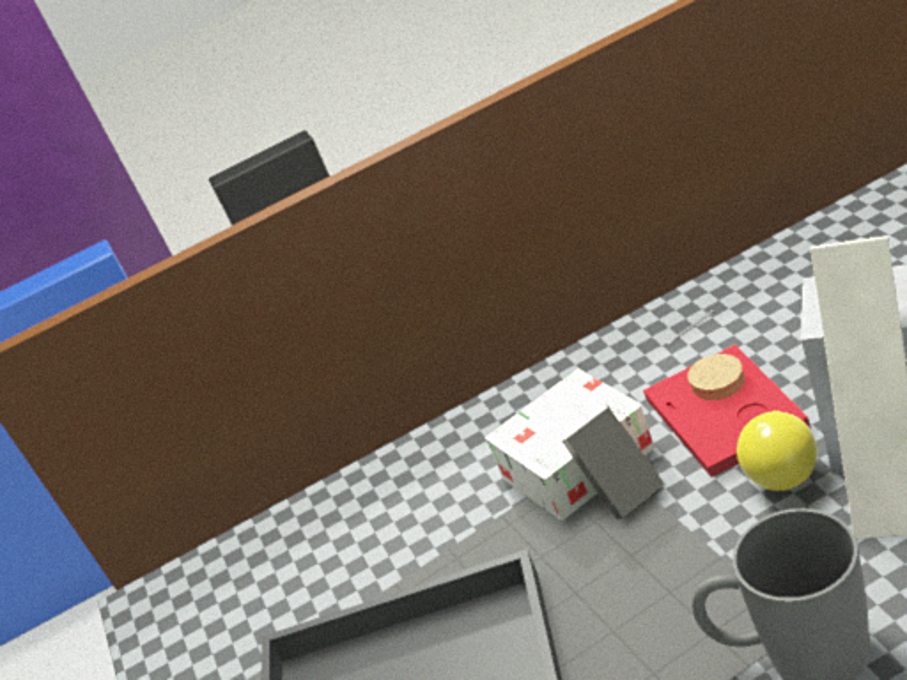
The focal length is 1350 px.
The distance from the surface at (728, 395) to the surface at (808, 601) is 359 millimeters.
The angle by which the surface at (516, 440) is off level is 0°.
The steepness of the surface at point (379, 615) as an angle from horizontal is 89°.
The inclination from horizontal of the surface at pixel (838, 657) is 84°.
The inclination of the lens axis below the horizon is 34°.
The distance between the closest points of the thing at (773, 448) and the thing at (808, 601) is 119 millimeters.
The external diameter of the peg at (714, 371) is 51 millimeters.
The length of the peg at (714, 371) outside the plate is 14 millimeters.
